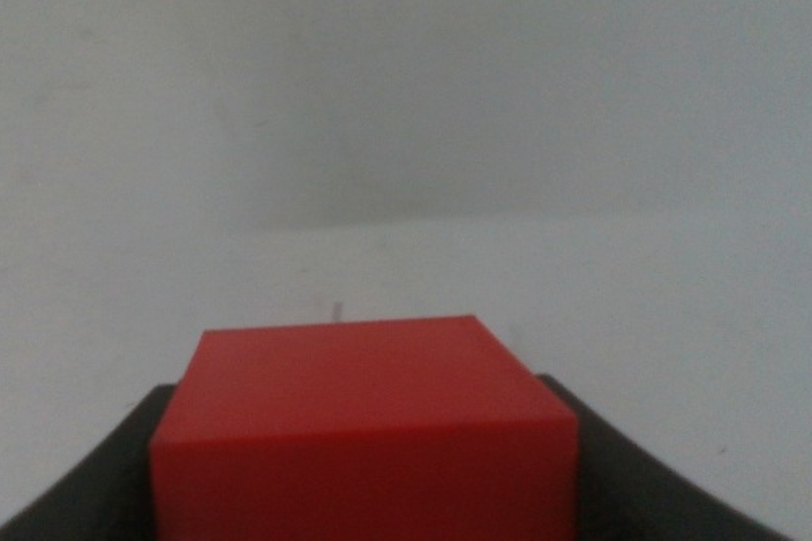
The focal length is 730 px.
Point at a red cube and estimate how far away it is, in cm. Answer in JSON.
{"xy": [358, 430], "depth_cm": 10.2}
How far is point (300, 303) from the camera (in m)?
0.19
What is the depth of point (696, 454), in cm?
20.7
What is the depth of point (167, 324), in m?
0.19
